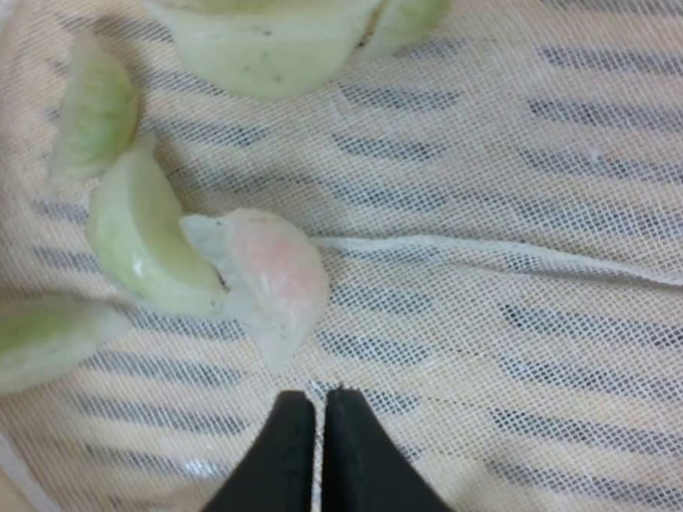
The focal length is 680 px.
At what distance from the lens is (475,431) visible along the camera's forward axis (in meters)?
0.18

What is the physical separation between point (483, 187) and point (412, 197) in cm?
1.8

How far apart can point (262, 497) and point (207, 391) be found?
0.11 metres

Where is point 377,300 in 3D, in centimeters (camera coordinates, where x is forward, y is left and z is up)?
(18.3, -1.0, -1.2)

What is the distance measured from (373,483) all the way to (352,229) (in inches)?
4.21

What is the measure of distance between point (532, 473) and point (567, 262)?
5.6 centimetres

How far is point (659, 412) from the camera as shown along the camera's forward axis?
0.581ft

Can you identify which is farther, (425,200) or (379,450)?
(425,200)

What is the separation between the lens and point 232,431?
18.8 centimetres

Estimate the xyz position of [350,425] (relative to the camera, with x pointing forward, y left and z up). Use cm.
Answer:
(9.9, -0.1, -2.5)

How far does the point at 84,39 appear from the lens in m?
0.18

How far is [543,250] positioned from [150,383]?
0.366 feet

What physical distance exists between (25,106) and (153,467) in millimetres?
105

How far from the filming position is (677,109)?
0.17 meters

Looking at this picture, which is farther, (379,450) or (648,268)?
(648,268)

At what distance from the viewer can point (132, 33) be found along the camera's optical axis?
0.593 feet

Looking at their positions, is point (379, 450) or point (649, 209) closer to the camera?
point (379, 450)

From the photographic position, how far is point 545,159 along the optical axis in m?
0.18

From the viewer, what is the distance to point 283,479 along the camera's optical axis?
8.4 centimetres

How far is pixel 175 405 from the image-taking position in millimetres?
189

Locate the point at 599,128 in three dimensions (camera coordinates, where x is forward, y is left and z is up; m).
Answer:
(0.176, -0.064, 0.032)
